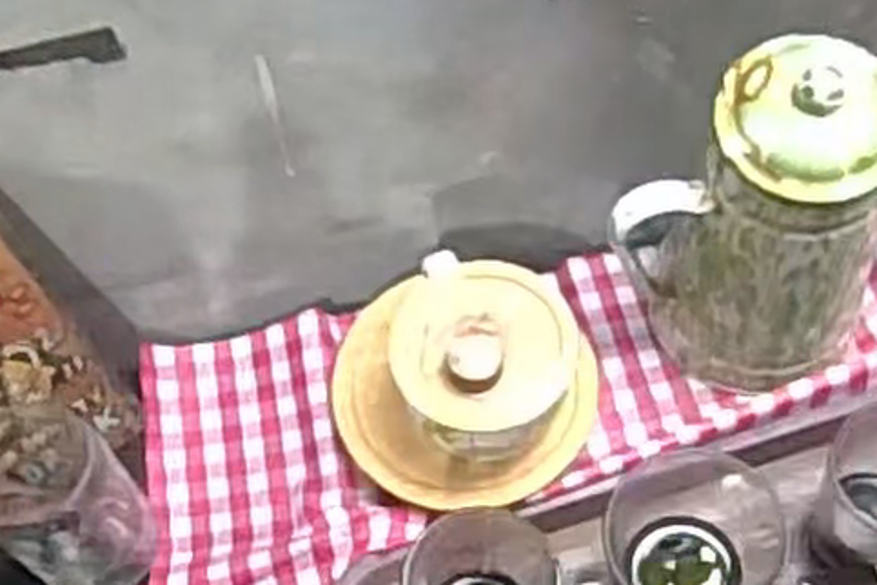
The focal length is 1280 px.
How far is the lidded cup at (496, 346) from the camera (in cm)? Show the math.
Endpoints: (484, 259), (484, 464)
Actual size ≈ 11.6 cm
Size in pixels = 464 - 259 = 205 px
Distance = focal length · actual size / size in pixels = 1280 · 11.6 / 205 = 72.4 cm
